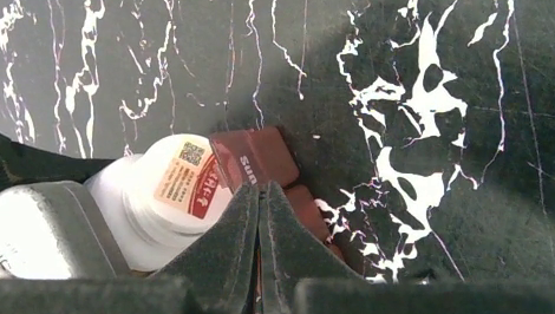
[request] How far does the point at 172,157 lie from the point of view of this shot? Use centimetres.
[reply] 19.5 centimetres.
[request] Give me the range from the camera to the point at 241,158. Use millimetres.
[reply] 206 millimetres.
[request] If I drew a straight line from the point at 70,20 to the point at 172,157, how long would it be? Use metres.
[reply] 0.179 metres.
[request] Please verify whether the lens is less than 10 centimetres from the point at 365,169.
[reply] No.
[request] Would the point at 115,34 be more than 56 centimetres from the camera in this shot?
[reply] No.
